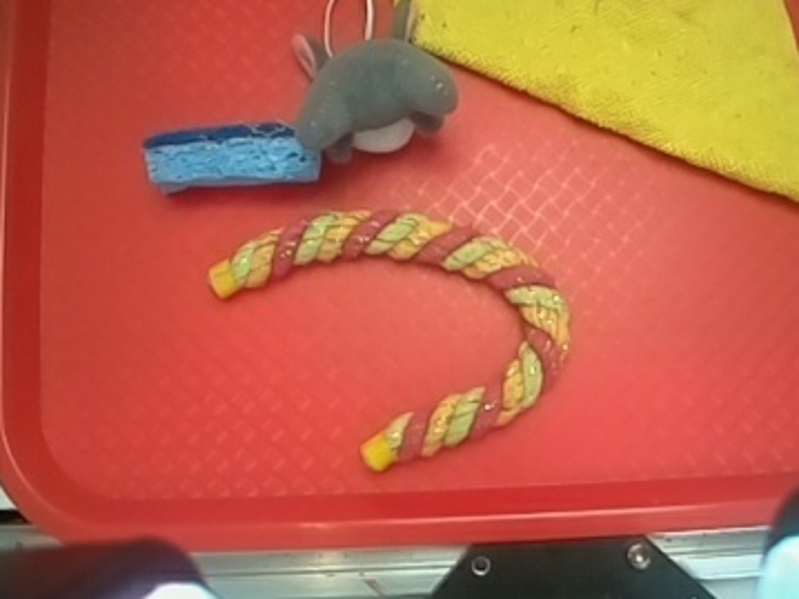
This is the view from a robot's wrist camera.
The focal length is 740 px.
Does the blue sponge near 230,156 measure under 6 cm across? (Y/N)
Y.
Taking the red tray near 72,457 as the starting point, is the yellow cloth near 682,74 up or down in the frame?
Up.
Would the red tray near 72,457 have to shift to the right or to the left to be centred horizontally in the shot?
Right.
If the blue sponge near 230,156 stays put, which way does the red tray near 72,457 go to reach it, right or left?
Right.
Across the image, toward the red tray near 72,457, which way does the gray animal near 375,94 need to go? Left or right?
Left.
